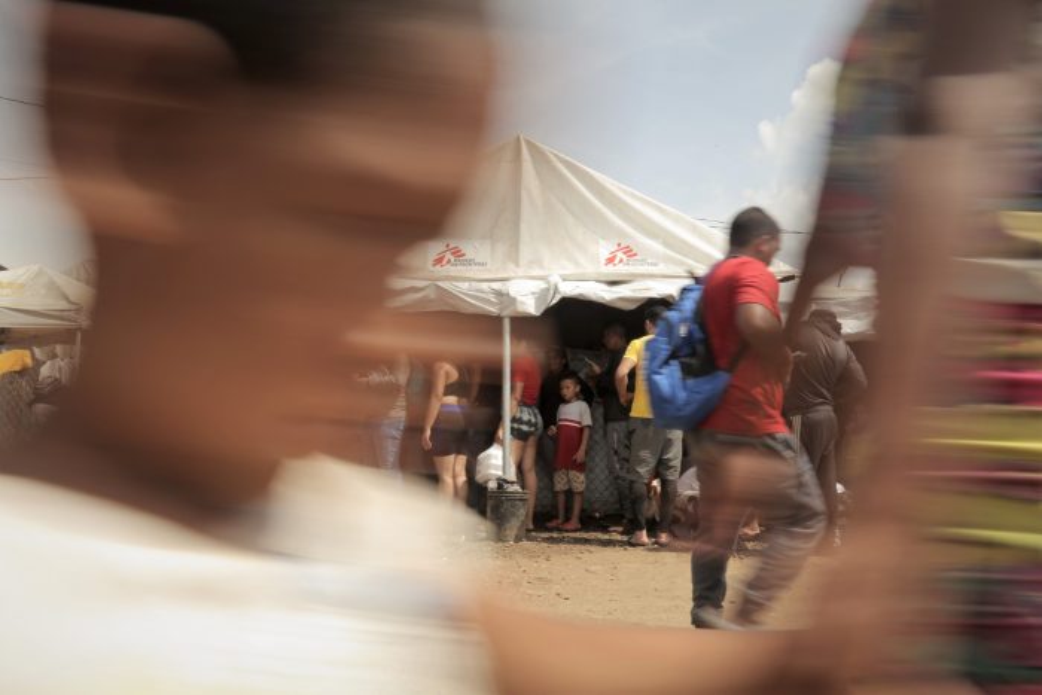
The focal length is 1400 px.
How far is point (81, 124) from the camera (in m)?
2.873
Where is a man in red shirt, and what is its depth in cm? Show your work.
Position in the image: (750, 433)
Edges: (750, 624), (753, 207)
Size in the image = sqrt((753 - 750)^2 + (624 - 207)^2) = 417 px
Physical size ≈ 142.2 cm
Distance = focal length * physical size / size in the image = 1400 * 142.2 / 417 = 477.4 cm
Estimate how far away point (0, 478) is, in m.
2.907
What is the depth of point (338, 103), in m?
2.869
